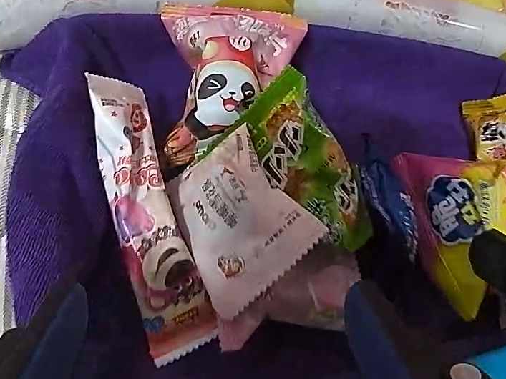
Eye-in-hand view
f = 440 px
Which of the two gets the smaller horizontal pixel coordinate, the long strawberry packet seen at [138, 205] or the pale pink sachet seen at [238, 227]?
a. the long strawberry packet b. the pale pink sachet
a. the long strawberry packet
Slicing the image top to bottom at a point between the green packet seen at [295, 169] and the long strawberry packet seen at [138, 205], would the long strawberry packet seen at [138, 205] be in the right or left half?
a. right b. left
b. left
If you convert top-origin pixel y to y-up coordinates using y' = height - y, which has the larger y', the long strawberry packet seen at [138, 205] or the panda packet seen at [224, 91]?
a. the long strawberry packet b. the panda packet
b. the panda packet
